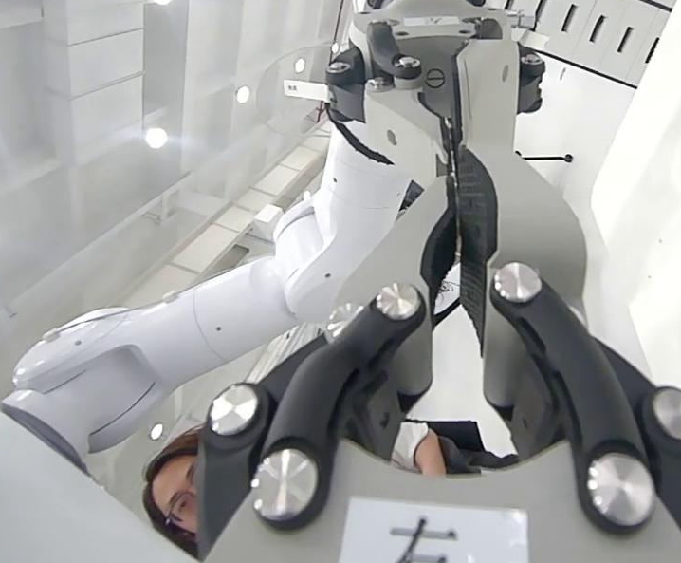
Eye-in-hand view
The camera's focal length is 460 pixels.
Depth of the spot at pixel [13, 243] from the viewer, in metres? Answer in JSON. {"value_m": 3.789}
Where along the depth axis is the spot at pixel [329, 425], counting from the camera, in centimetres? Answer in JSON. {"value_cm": 7.3}
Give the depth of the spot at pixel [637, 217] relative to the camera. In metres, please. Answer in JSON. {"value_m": 0.375}
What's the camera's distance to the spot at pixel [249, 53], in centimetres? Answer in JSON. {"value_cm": 476.3}
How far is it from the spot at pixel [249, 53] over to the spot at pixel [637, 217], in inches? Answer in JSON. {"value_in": 202.9}
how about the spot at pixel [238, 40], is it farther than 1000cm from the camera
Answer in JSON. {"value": false}
